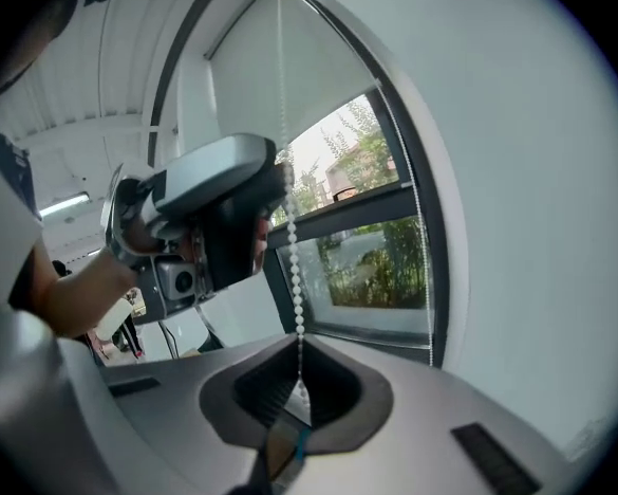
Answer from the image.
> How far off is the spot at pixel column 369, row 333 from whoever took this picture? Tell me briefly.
The depth is 0.724 metres.
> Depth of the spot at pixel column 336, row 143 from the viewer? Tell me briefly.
Roughly 0.634 metres from the viewpoint.
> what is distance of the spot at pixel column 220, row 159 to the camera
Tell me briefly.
Close to 0.066 metres.
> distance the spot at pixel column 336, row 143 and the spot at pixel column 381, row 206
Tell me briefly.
They're about 0.405 metres apart.
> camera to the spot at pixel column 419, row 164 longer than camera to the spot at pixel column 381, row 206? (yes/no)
no
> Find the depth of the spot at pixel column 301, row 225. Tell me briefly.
It's about 0.633 metres away.
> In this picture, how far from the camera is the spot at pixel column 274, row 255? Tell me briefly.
Its depth is about 0.865 metres.
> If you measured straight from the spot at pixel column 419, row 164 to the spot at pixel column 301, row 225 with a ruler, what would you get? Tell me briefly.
Straight line: 0.447 metres.
